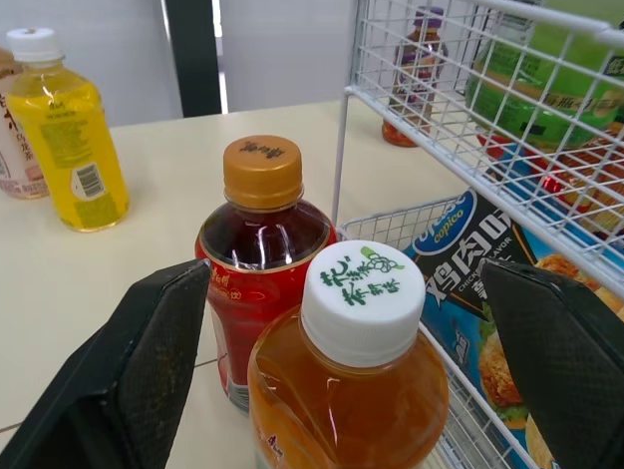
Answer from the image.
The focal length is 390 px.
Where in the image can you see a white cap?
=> column 363, row 298
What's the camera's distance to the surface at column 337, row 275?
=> 9.7cm
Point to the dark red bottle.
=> column 260, row 242
